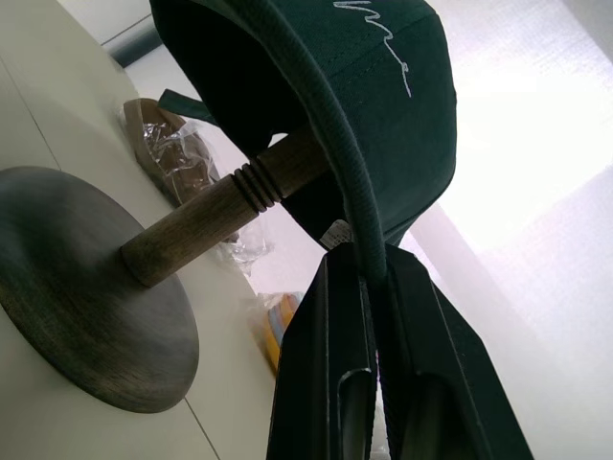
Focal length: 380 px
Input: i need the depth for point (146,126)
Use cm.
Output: About 40.0 cm.
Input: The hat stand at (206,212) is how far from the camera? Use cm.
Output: About 18.1 cm.
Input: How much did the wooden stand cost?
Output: I can't tell its price from the photo.
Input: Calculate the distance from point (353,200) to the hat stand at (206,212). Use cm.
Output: About 12.1 cm.
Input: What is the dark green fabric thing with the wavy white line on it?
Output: It looks like a cap or hat with a curved brim.
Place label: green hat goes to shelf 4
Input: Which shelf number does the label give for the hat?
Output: Shelf 4.
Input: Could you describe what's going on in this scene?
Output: A black gripper is at the brim of a dark green hat, which sits on a turned wooden stand with a round base. The stand is on a pale surface with thin seams, and behind it are a brown item in clear plastic and something yellow and grey. The view is tilted, with a bright white background on the right.
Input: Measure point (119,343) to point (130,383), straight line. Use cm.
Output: About 1.8 cm.
